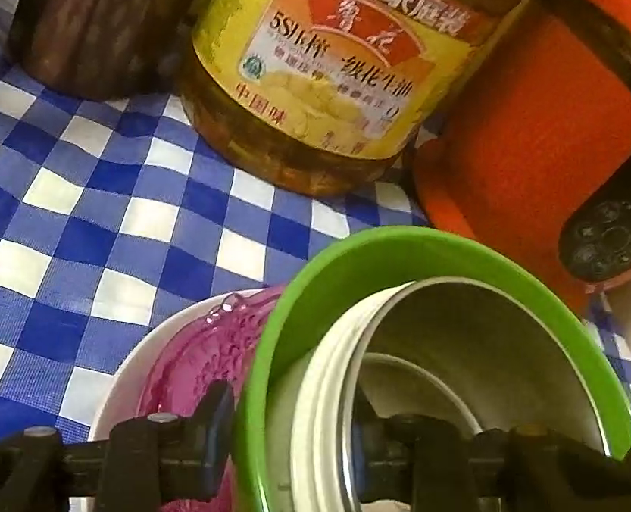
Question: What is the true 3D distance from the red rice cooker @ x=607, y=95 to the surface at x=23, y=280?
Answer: about 34.1 cm

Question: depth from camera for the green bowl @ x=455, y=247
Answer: about 18.2 cm

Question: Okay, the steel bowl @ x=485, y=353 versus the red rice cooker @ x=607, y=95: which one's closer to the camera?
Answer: the steel bowl

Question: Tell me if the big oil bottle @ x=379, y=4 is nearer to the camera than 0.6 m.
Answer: yes

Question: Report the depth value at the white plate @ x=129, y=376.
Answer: about 18.5 cm

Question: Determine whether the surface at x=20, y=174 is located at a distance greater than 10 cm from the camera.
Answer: yes

